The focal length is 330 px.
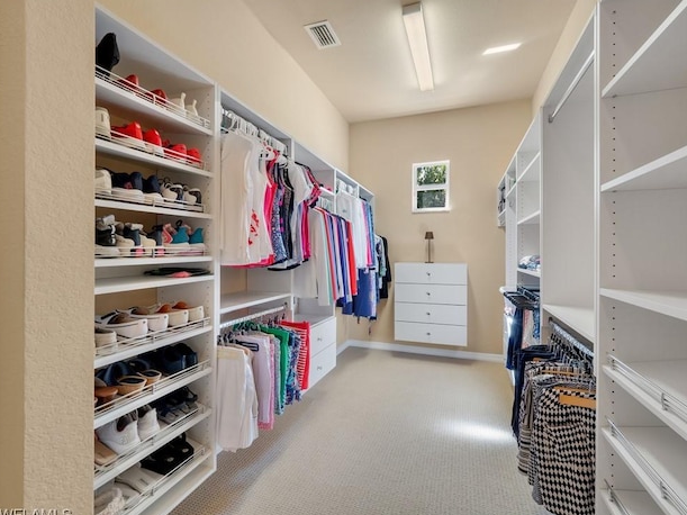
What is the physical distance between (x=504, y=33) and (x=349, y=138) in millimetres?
2338

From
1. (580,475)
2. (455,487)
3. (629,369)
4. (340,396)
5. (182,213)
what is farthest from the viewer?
(340,396)

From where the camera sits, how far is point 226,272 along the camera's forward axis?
2339mm

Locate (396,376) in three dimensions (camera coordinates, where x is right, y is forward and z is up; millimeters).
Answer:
(557, 3435, -1251)

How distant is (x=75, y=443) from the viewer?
0.68 metres

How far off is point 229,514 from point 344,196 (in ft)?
8.50

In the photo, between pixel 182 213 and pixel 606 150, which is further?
pixel 182 213

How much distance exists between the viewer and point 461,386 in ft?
10.4

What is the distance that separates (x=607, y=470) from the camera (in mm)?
1075

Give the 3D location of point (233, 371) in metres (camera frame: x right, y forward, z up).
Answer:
(-0.56, 1.67, -0.58)

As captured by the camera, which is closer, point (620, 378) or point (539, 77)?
point (620, 378)

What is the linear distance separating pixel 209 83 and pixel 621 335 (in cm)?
205

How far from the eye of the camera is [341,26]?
8.78 feet

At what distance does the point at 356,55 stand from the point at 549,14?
1.55 m

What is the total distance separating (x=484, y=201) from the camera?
4.07m

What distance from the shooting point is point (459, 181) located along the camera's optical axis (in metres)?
4.18

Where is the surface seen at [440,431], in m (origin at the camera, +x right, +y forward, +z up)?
(0.69, 2.33, -1.25)

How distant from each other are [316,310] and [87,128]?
2453 mm

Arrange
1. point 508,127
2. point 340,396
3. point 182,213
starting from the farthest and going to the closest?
1. point 508,127
2. point 340,396
3. point 182,213

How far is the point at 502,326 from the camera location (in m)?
3.98

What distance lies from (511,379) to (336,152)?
329 cm

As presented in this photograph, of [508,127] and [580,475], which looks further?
[508,127]

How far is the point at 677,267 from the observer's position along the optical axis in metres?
1.02
